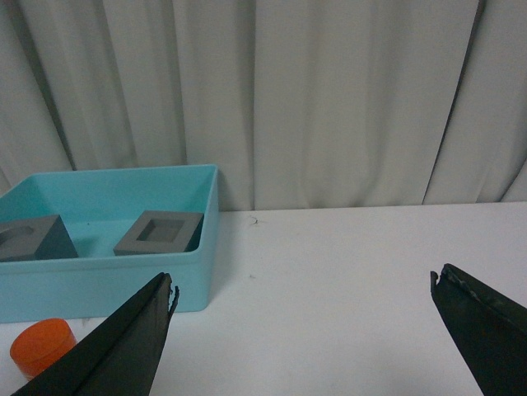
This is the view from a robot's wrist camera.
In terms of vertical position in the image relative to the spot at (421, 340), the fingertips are further up.
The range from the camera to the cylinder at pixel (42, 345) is 29 cm.
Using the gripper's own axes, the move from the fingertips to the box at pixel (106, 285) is 19 cm to the left, 20 cm down and 20 cm forward.
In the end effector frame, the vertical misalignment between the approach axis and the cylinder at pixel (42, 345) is 19 cm down.
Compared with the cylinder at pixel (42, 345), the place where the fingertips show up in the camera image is higher.
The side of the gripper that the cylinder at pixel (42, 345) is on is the left.
